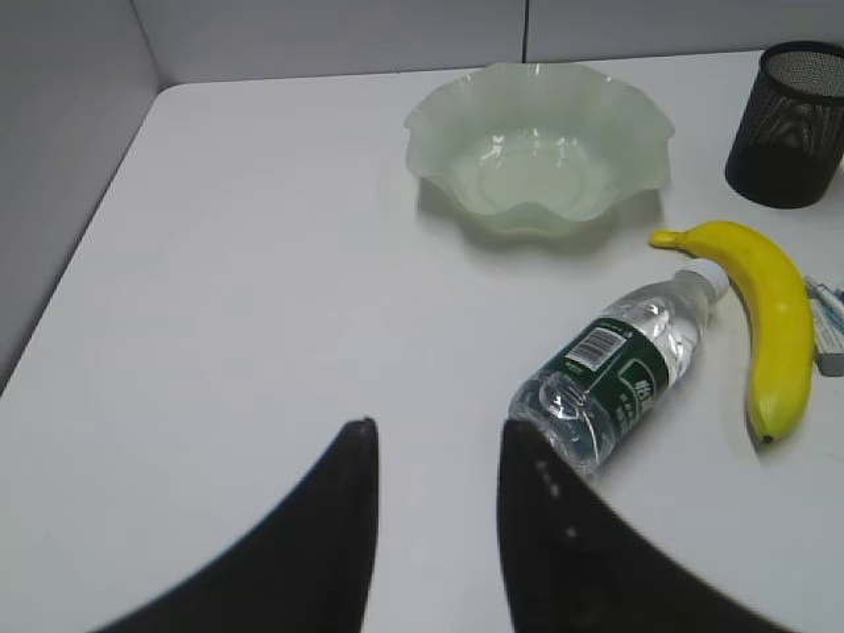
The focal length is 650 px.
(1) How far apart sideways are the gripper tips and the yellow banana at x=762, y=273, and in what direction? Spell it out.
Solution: Right: twenty-two centimetres.
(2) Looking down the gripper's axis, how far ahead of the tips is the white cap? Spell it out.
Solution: Thirty-three centimetres.
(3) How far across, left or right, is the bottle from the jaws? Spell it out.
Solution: Right: nine centimetres.
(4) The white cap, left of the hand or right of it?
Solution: Right.
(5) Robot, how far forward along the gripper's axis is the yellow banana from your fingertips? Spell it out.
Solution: Thirty-one centimetres.
